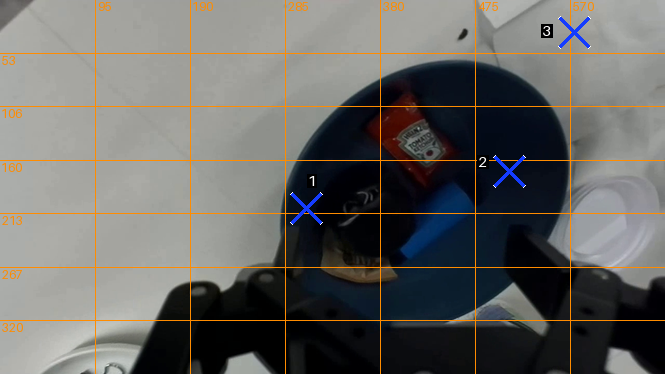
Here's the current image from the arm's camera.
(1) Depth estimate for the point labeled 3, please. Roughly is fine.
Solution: ~254 mm
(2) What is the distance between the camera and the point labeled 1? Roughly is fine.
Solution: ~238 mm
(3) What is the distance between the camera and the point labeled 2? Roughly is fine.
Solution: ~259 mm
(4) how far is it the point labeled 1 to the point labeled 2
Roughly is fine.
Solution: ~140 mm
